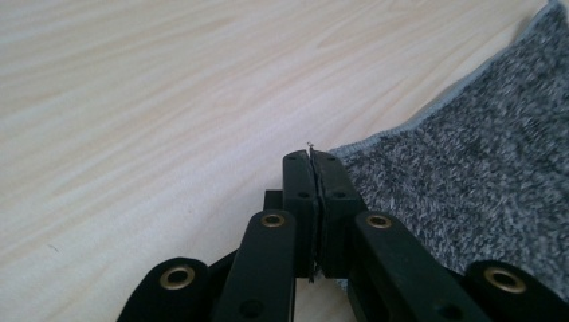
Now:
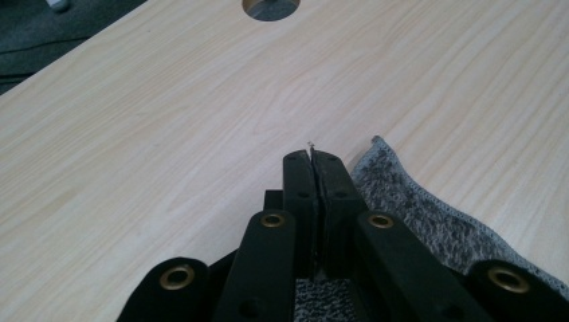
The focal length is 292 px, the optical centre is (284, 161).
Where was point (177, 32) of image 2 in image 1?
out of view
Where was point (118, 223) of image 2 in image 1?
[271, 48]
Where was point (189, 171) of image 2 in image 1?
[332, 24]
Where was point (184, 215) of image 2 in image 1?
[330, 52]
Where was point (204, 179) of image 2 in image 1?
[346, 31]
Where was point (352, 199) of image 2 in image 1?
on the gripper
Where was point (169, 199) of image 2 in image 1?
[316, 40]
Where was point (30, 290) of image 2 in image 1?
[192, 82]
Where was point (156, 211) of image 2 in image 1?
[304, 46]
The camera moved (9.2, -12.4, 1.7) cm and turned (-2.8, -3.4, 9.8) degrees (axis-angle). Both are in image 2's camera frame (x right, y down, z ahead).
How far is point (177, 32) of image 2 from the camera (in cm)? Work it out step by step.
Same point in image 1: out of view, so can't triangulate
Estimated depth: about 24.3 cm
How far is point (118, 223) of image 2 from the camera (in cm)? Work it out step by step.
Same point in image 1: (271, 48)
Lens distortion: small
Corrected for the turn = (271, 48) rotated by (2.8, 3.4, -9.8) degrees = (268, 34)
Shift in y = 34 - 223 = -189 px
Pixels from centre = 34 - 161 = -127 px
Depth = (focal length * move down - pixels from centre * move ahead) / shift = (292 * (-12.4) - (-127) * 1.7) / (-189) = (-3620.8 - (-215.9)) / (-189) = -3404.9 / (-189) = 18.0 cm
